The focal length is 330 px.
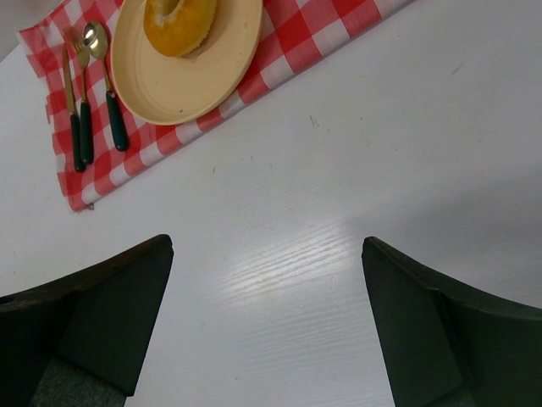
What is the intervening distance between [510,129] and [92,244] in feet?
1.52

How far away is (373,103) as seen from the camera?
0.28 meters

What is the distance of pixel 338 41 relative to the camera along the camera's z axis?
0.29 meters

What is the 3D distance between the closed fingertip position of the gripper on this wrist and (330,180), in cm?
16.2

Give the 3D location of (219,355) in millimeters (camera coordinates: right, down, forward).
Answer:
(-60, 157, 336)

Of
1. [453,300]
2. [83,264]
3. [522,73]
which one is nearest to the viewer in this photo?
[453,300]

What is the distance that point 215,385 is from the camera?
0.34 m

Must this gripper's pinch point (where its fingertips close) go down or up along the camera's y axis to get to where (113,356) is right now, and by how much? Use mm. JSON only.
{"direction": "down", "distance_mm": 29}

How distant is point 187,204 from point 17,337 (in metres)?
0.30

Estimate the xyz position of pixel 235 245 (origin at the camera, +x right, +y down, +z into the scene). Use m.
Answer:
(-0.044, 0.045, 0.336)

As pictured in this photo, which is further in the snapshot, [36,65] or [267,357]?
[36,65]

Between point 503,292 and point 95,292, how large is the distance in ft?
0.86

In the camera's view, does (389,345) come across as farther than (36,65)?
No

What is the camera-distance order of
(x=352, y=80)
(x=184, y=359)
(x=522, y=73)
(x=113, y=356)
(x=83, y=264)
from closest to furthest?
(x=113, y=356) < (x=522, y=73) < (x=352, y=80) < (x=184, y=359) < (x=83, y=264)

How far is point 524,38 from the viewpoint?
0.24 meters

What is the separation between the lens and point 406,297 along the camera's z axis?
0.309 ft

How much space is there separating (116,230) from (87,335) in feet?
1.16

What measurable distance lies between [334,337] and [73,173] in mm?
385

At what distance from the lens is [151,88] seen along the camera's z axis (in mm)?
382

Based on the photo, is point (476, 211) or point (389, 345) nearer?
point (389, 345)

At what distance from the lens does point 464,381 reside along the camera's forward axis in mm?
65

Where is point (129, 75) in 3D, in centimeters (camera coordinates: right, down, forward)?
(-17.4, -14.7, 38.7)

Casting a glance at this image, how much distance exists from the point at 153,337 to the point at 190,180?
0.600ft

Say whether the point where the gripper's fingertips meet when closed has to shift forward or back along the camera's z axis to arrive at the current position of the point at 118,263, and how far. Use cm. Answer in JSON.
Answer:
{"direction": "back", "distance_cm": 4.1}

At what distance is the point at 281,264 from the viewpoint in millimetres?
313

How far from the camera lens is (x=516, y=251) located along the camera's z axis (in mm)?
237

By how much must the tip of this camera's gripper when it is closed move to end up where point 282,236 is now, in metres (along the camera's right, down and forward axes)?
(0.010, 0.015, 0.165)
